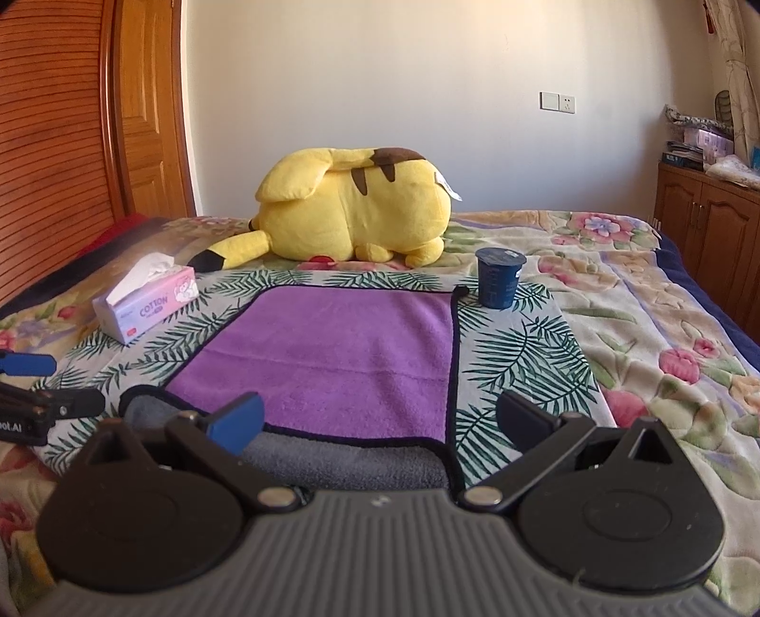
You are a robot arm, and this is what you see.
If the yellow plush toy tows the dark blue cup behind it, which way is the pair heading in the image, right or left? left
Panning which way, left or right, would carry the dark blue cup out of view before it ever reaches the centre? left
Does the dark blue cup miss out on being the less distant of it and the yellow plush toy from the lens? no
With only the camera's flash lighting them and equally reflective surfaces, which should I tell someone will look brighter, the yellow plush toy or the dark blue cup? the dark blue cup
